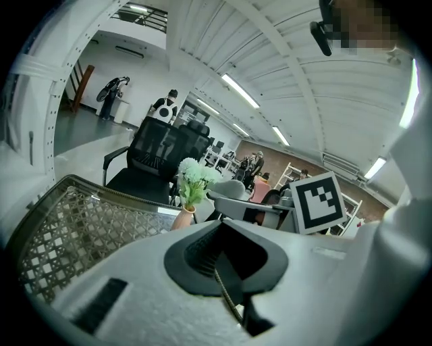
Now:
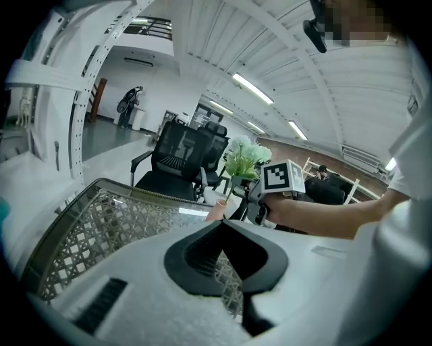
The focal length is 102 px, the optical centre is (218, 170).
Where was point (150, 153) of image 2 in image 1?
[125, 149]
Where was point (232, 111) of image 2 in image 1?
[219, 111]
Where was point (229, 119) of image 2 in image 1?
[215, 119]
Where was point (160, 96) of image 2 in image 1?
[146, 89]
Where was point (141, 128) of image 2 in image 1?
[123, 121]
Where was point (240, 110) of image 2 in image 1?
[227, 111]
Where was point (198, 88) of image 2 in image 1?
[187, 85]
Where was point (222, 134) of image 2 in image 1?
[205, 134]
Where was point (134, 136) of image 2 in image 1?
[115, 130]
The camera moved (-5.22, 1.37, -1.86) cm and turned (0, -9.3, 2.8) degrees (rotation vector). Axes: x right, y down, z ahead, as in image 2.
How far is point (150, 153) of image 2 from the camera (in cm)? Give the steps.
Match in image 1: (125, 149)
Lens distortion: too large to triangulate
Depth by eye ≈ 79.9 cm
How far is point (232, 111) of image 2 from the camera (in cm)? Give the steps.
Match in image 1: (219, 111)
Lens distortion: too large to triangulate
Depth by eye ≈ 432.2 cm
